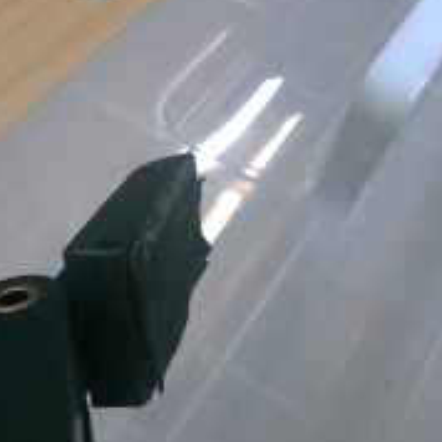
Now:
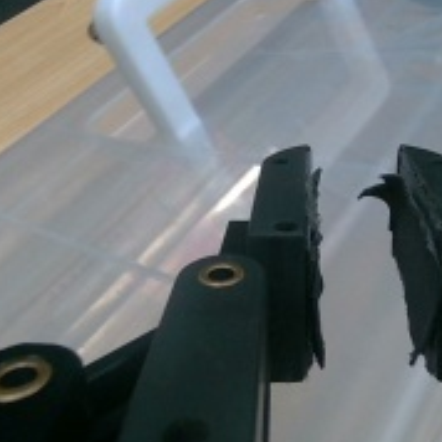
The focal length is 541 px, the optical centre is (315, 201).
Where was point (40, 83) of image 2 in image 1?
[26, 40]
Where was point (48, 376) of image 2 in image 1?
on the gripper
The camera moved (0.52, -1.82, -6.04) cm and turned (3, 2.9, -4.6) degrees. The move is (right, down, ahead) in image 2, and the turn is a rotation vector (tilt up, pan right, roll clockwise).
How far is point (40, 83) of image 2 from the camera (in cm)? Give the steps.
In image 1: (26, 40)
Lens distortion: small
Without the rotation = (26, 40) rotated by (-3, -2.9, 4.6) degrees = (8, 42)
Shift in y = 42 − 83 = -41 px
Pixels from centre = 42 − 201 = -159 px
Depth = (focal length × move down − pixels from centre × move ahead) ÷ shift = (541 × (-1.82) − (-159) × (-6.04)) ÷ (-41) = (-984.62 − 960.36) ÷ (-41) = -1944.98 ÷ (-41) = 47.4 cm
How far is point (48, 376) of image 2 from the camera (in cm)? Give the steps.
In image 1: it moves with the camera, so can't triangulate
Depth by eye ≈ 5.8 cm
